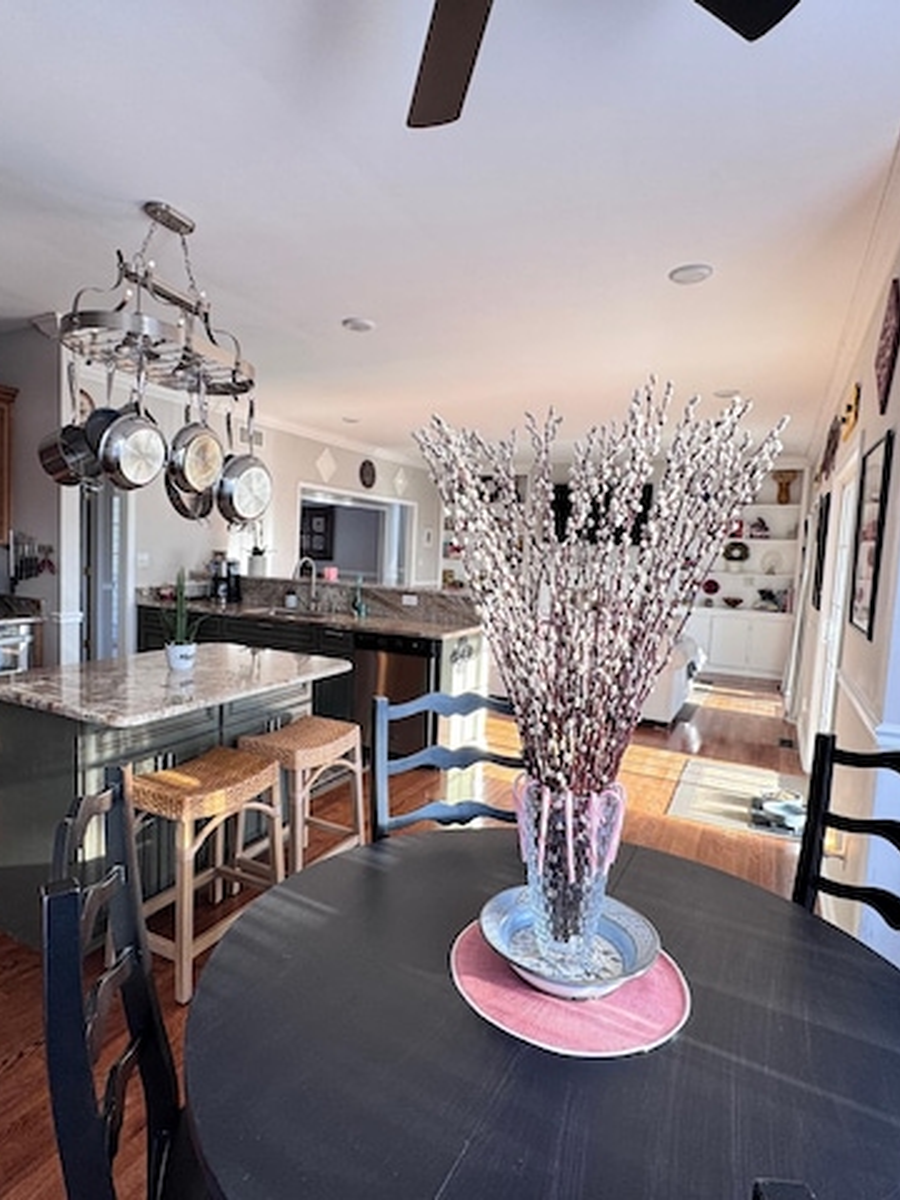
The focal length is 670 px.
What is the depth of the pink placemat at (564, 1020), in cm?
91.1
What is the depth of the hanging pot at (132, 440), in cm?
227.1
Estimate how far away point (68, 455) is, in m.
2.342
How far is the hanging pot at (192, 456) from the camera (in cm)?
247.3
